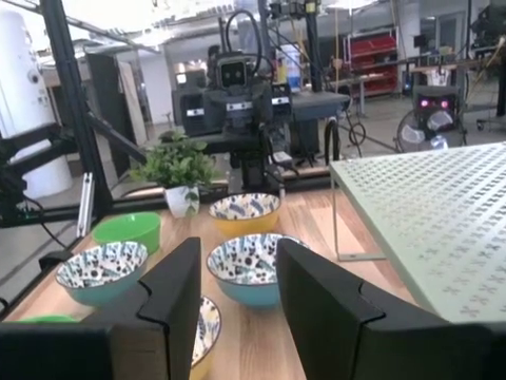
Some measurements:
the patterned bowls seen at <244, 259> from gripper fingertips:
35.0 cm.
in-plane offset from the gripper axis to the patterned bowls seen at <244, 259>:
Right: 3.9 cm, down: 18.2 cm.
